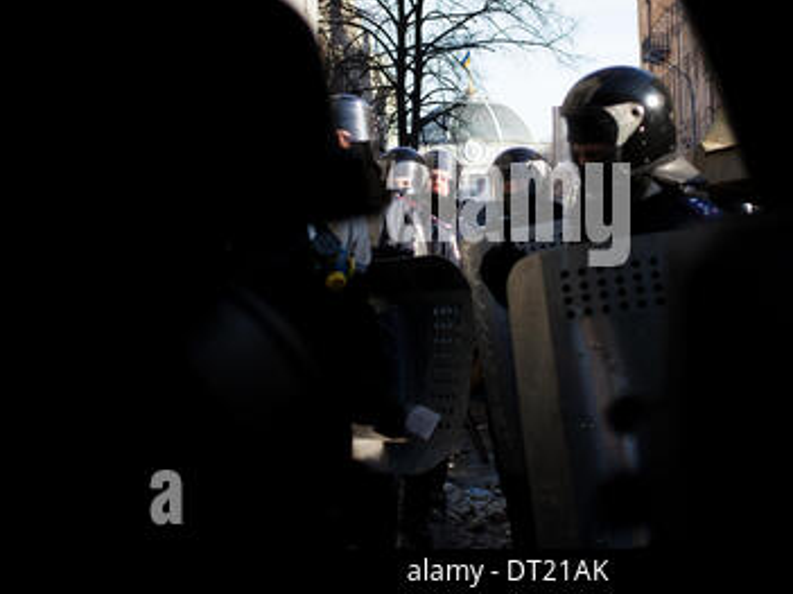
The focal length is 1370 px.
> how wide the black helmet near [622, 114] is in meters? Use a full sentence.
The breadth of the black helmet near [622, 114] is about 0.28 m.
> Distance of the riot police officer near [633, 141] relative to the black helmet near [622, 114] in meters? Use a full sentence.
The vector from the black helmet near [622, 114] to the riot police officer near [633, 141] has a length of 0.07 m.
